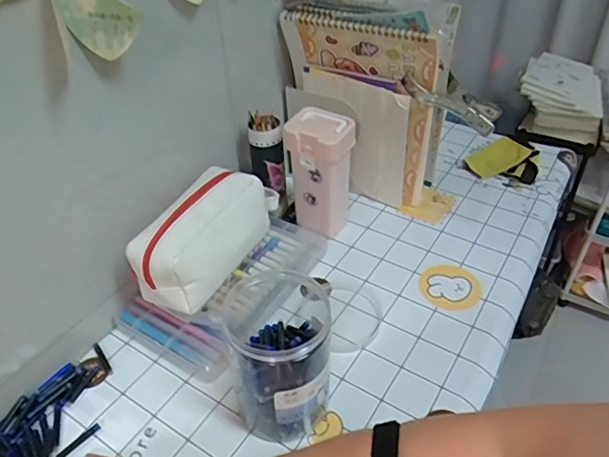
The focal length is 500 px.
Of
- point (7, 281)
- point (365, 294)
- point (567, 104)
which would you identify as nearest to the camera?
point (7, 281)

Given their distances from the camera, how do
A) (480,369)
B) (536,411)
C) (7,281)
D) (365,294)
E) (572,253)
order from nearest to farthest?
(536,411) < (7,281) < (480,369) < (365,294) < (572,253)

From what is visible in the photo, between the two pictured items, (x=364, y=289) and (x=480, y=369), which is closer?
(x=480, y=369)

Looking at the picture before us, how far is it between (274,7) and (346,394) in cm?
51.4

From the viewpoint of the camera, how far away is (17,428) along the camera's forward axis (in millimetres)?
516

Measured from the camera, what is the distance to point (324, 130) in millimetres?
644

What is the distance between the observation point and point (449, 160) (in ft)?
2.969

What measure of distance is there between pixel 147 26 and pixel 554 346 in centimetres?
151.9

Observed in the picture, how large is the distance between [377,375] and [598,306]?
1.302 meters

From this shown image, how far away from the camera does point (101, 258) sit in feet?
1.932

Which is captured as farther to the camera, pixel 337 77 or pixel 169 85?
pixel 337 77

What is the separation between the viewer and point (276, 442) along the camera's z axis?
0.508 meters

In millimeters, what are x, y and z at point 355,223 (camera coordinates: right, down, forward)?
(79, -8, 778)

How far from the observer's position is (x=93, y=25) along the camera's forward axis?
0.453 metres

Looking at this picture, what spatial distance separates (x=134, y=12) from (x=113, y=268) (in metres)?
0.300

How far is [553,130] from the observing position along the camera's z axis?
1.396 meters

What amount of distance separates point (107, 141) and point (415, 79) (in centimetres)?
40.6

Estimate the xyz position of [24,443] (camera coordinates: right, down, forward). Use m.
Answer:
(-0.285, 0.219, 0.507)

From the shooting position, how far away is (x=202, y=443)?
20.17 inches

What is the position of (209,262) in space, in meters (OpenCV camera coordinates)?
(-0.106, 0.037, 0.554)

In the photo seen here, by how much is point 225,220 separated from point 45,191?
194 millimetres

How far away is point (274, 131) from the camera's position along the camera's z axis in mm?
684

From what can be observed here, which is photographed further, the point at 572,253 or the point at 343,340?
the point at 572,253
